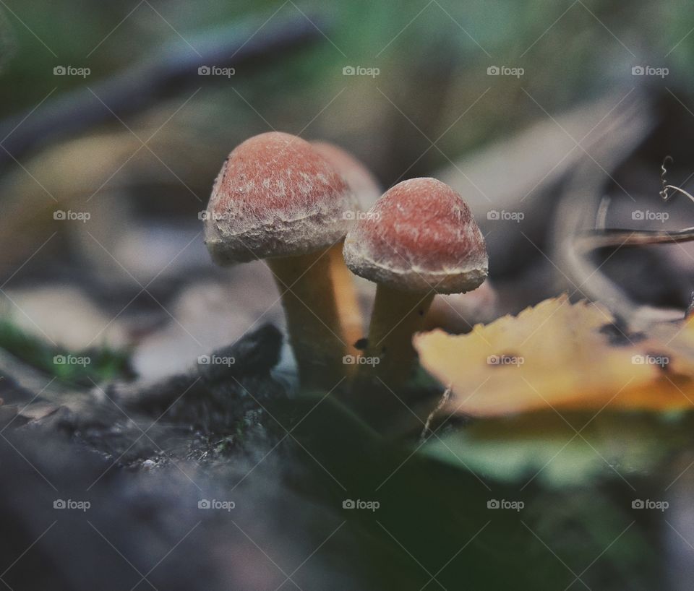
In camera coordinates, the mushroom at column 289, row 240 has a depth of 4.4in.
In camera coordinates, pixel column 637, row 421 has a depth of 5.0in.
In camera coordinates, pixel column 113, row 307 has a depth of 5.6in.
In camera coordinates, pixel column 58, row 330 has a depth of 5.4in.
